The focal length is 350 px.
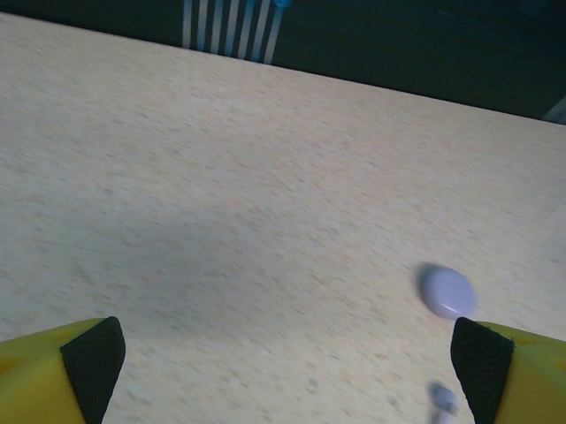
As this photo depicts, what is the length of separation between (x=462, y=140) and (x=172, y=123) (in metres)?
0.400

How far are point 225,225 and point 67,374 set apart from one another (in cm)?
24.2

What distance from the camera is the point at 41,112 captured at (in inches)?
13.18

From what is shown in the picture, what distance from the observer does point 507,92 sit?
549mm

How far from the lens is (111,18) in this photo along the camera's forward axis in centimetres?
42.4

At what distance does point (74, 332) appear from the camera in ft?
0.260

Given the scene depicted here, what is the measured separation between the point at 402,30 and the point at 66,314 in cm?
49.6

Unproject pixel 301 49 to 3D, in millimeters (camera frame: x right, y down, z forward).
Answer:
(25, -223, 473)

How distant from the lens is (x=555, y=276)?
0.383m

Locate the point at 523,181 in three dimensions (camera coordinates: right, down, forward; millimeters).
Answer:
(335, -42, 475)

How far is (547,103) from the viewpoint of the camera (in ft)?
1.880

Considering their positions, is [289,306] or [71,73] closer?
[289,306]

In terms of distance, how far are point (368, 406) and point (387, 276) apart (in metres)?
0.116

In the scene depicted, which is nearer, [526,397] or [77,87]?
[526,397]

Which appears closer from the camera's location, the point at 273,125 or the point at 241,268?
the point at 241,268

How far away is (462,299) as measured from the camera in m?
0.307

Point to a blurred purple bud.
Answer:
(442, 399)

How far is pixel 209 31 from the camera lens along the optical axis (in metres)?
0.444
